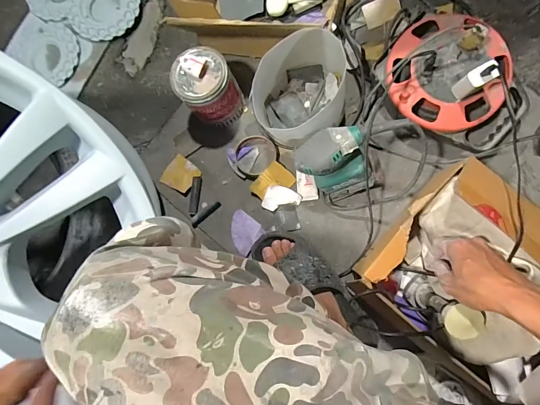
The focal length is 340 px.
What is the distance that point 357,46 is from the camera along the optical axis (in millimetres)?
668

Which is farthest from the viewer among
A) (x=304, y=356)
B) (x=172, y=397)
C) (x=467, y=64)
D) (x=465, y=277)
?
(x=467, y=64)

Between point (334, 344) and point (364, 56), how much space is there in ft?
1.948

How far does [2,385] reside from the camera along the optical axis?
0.910ft

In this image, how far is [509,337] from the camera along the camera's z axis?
0.422m

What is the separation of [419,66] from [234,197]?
409mm

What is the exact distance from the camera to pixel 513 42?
0.656 meters

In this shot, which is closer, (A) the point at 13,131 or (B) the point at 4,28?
(A) the point at 13,131

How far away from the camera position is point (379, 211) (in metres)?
0.654

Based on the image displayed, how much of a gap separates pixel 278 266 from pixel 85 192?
13.49 inches

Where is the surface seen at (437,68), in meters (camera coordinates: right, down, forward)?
(0.283, -0.227, 0.580)

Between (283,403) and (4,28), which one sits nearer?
(283,403)

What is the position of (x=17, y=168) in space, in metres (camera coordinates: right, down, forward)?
(-0.262, -0.035, 0.356)

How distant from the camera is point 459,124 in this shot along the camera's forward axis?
58.4 centimetres

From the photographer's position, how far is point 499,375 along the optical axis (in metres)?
0.461

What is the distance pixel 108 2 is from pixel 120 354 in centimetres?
83.7

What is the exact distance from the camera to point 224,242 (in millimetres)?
682

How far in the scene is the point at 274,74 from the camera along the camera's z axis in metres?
0.615

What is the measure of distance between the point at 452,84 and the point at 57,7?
2.852 feet

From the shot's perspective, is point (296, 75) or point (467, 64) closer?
point (467, 64)

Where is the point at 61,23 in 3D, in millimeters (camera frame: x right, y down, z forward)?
(-478, -412, 786)

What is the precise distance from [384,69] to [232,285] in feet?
1.675

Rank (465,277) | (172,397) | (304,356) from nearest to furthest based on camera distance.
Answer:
(172,397), (304,356), (465,277)
